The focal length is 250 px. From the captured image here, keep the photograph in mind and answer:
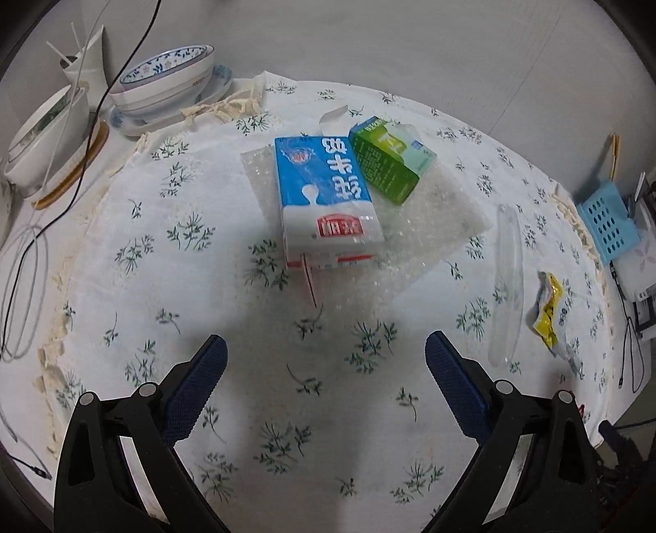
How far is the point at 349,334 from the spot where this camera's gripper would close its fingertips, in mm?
56

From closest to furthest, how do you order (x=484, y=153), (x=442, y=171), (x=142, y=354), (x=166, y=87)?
(x=142, y=354), (x=166, y=87), (x=442, y=171), (x=484, y=153)

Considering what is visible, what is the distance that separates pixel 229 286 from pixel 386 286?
12.4cm

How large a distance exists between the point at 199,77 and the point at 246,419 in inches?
14.00

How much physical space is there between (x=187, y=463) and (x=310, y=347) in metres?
0.134

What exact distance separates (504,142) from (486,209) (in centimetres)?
22.3

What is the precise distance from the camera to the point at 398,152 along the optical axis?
19.2 cm

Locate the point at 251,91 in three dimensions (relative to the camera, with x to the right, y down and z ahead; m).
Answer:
(-0.087, -0.209, 0.233)

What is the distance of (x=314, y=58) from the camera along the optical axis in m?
0.278

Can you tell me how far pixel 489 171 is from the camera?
0.301 m

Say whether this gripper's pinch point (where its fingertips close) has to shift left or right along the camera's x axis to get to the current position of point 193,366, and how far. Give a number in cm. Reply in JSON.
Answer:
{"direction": "left", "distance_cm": 4.9}

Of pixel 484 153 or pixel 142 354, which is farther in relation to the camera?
pixel 484 153

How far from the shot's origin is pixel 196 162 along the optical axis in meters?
0.224

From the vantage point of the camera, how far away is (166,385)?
0.218ft

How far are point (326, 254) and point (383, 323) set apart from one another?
0.236 ft

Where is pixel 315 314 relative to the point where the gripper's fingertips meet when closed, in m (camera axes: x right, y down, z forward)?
(-0.008, -0.002, 0.054)

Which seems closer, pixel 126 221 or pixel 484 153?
pixel 126 221

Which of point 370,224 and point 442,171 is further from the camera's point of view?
point 442,171

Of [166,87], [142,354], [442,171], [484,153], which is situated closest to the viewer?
[142,354]

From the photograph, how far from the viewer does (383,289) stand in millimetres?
200

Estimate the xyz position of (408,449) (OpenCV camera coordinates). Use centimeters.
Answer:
(6.3, 13.9, 15.1)

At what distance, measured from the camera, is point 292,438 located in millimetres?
146

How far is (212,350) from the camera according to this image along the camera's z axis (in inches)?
3.73

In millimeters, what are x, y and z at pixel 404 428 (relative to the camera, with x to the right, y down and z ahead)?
(60, 120, 158)

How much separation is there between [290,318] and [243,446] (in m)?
0.103

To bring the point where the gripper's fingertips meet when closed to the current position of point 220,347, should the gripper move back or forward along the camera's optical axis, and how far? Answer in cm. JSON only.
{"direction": "back", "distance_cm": 2.8}

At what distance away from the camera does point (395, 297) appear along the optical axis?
0.199m
